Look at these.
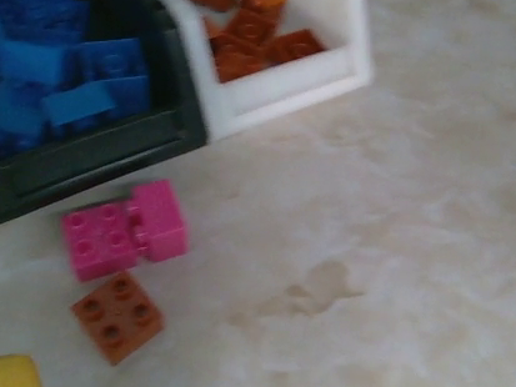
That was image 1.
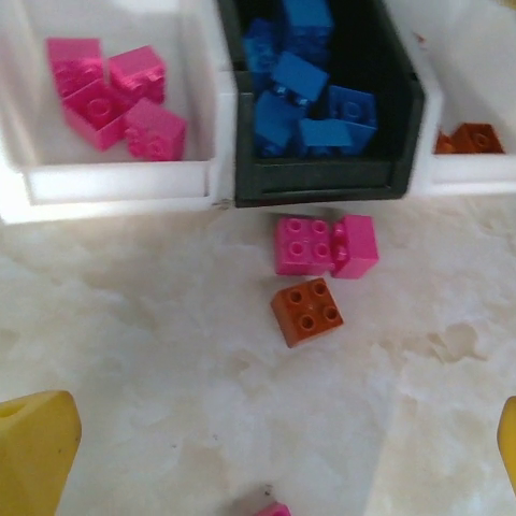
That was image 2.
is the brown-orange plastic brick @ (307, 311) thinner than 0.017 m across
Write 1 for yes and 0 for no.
0
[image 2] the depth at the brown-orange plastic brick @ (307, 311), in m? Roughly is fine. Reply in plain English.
It's 0.24 m away.
